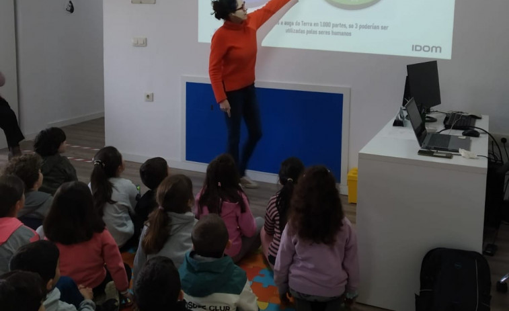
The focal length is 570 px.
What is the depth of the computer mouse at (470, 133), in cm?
339.1
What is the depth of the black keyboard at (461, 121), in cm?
371.9
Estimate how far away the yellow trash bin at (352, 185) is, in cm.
442.6
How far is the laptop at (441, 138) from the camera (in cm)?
310.4
